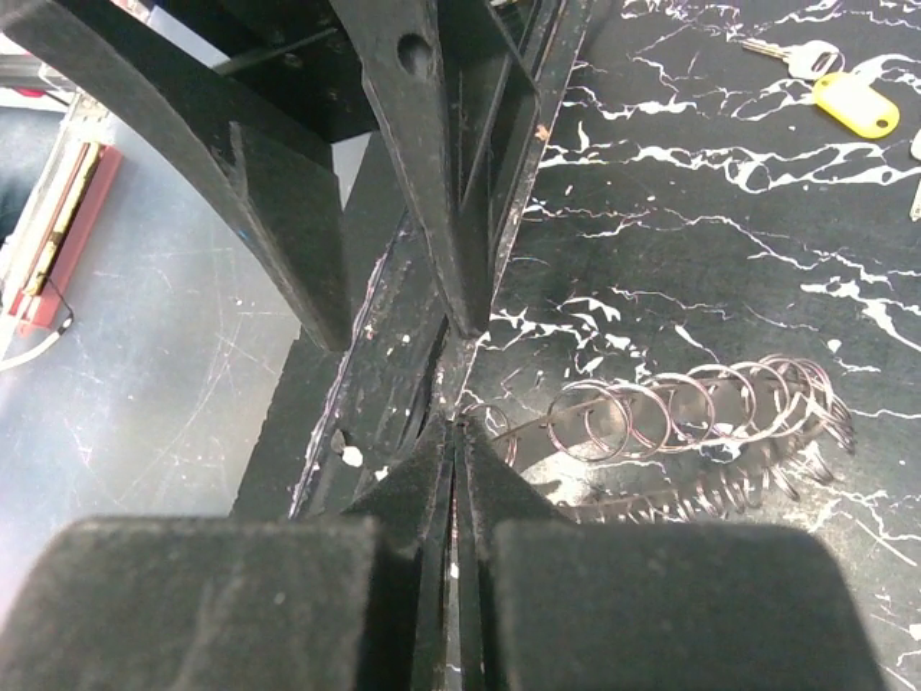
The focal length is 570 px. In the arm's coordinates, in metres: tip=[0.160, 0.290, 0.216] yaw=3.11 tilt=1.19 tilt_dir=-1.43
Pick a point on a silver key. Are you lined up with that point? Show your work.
Silver key: at (810, 61)
Where the gripper would land if lowered vertically: (591, 476)
Offset right in the picture ≈ 0.146 m
Offset up in the picture ≈ 0.235 m
Picture right, in the arm's axes = (cos(yaw), sin(yaw)) = (cos(3.11), sin(3.11)) = (-1.000, 0.032)
Picture up, in the arm's axes = (-sin(yaw), cos(yaw)) = (-0.032, -1.000)
Move = offset right × picture right + offset up × picture up = 0.146 × (-1.000, 0.032) + 0.235 × (-0.032, -1.000) = (-0.154, -0.230) m
New position = tip + move = (0.160, 0.290) + (-0.154, -0.230) = (0.006, 0.060) m
Length of the move = √((-0.154)² + (-0.230)²) = 0.277 m
Lined up (within 0.02 m)? 0.277 ≥ 0.02, so no
